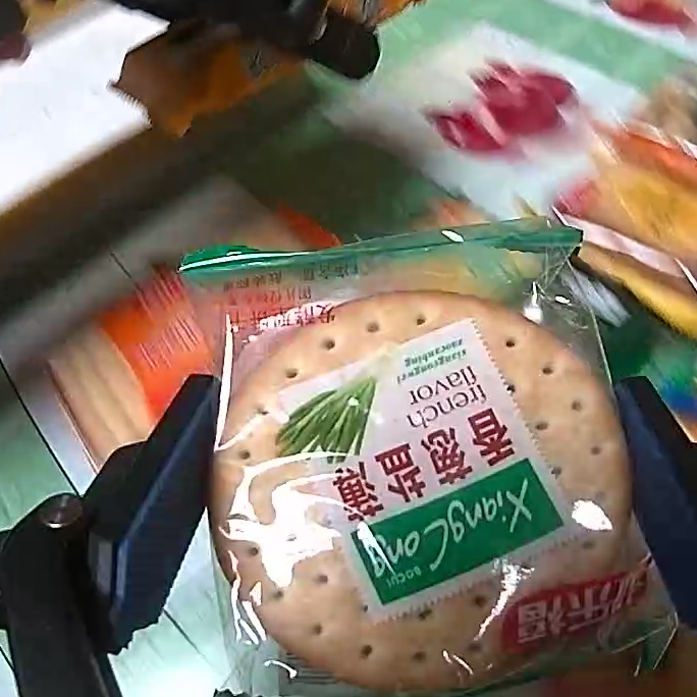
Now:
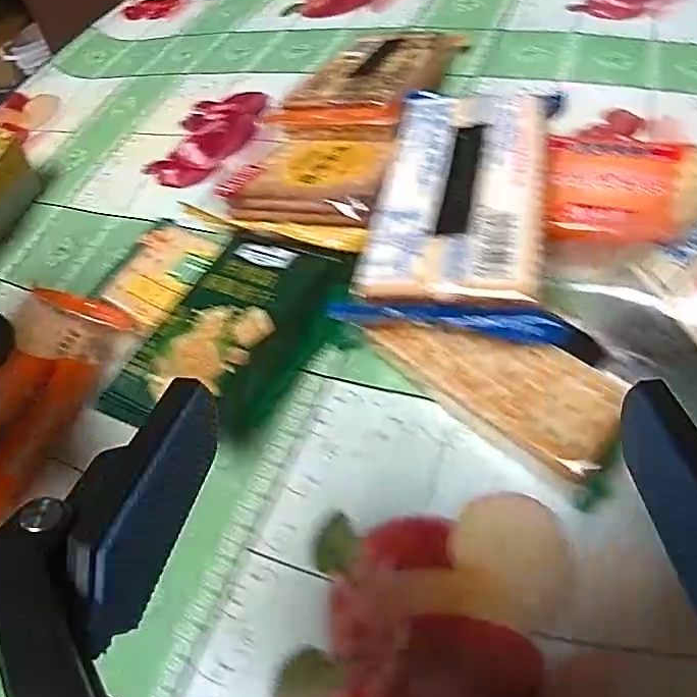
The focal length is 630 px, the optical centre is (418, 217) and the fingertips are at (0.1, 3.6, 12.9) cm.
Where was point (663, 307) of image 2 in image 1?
out of view
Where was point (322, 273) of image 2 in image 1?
[638, 337]
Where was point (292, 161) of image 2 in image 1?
[633, 196]
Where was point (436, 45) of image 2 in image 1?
out of view
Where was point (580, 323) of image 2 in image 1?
out of view
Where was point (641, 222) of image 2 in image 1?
out of view
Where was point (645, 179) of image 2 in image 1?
out of view
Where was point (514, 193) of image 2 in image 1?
out of view
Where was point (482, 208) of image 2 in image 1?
out of view
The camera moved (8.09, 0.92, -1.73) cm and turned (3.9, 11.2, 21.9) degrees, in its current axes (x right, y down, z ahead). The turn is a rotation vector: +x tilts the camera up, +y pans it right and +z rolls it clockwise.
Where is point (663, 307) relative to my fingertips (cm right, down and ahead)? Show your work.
Same point in image 1: out of view, so can't triangulate
Depth ≈ 15.7 cm
Right of the camera ≈ 6.5 cm
Down from the camera ≈ 2.4 cm
Offset = (right, down, depth) - fingertips = (6.5, 2.4, 15.7) - (0.1, 3.6, 12.9) = (6.4, -1.2, 2.8) cm
Between the fingers? no
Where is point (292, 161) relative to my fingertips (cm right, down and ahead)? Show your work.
Same point in image 1: (633, 196)
Lens distortion: small
With the camera's turn undone = (633, 196) rotated by (-3.9, -11.2, -21.9) degrees = (491, 186)
Shift in x = 491 - 292 = 199 px
Pixels from centre = 491 - 418 = 73 px
Depth = (focal length · move right - pixels from centre · move ahead) / shift = (630 · 8.09 - 73 · (-1.73)) / 199 = (5096.7 - (-126.29)) / 199 = 5222.99 / 199 = 26.2 cm
Right of the camera = (x - centre x) · depth / focal length = (292 - 418) · 26.2 / 630 = -5.2 cm
Down from the camera = (y - centre y) · depth / focal length = (161 - 217) · 26.2 / 630 = -2.3 cm
Offset = (right, down, depth) - fingertips = (-5.2, -2.3, 26.2) - (0.1, 3.6, 12.9) = (-5.3, -5.9, 13.3) cm
Between the fingers? no
